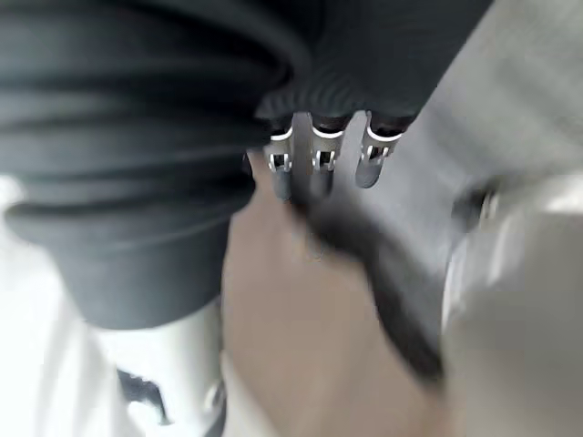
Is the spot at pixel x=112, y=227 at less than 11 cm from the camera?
yes
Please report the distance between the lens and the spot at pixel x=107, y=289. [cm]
6.0 cm
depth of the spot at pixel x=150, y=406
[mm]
76 mm
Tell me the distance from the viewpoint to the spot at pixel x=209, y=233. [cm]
6.4 cm
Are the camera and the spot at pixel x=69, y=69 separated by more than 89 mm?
no
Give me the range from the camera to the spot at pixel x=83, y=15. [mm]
36 mm
